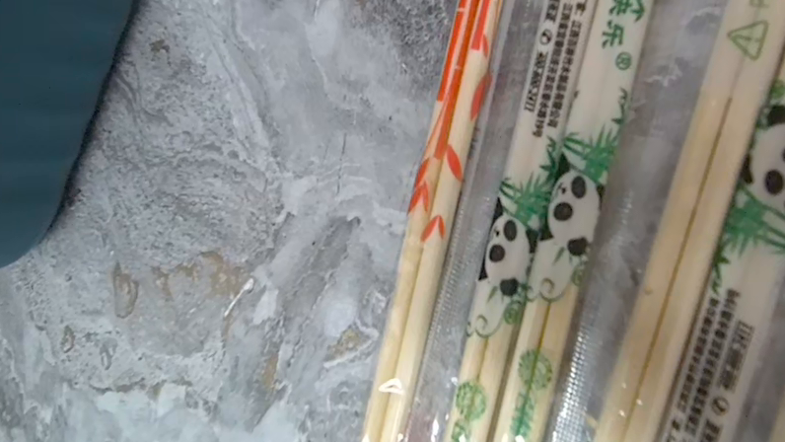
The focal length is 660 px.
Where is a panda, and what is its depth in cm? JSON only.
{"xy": [574, 194], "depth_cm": 14.1}
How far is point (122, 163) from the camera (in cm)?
21.9
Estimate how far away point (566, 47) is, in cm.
14.4
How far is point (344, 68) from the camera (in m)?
0.18
